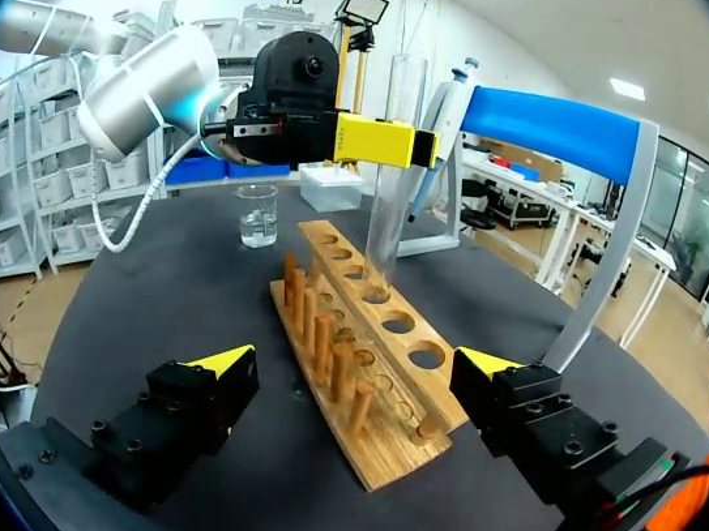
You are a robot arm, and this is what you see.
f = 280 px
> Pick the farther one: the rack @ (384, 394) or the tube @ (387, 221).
The rack
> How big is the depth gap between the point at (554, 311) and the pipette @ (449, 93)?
Around 0.057 m
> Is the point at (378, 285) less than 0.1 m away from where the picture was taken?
No
